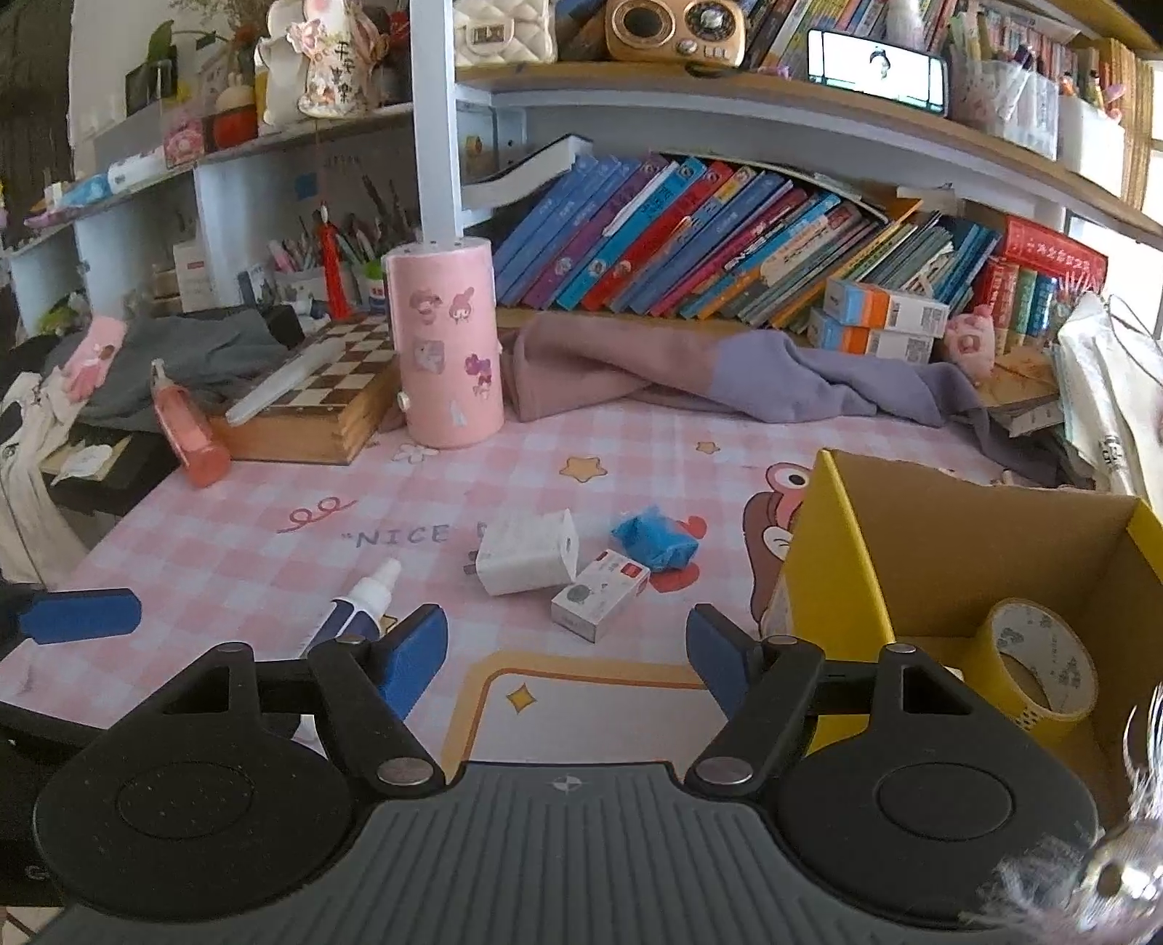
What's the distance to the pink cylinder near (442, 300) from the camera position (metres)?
0.371

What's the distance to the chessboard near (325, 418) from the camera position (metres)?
0.399

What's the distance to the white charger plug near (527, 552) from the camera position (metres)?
0.289

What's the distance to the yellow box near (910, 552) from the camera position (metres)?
0.228

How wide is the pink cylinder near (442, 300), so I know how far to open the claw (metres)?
0.079

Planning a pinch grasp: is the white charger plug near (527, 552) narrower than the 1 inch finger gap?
No.

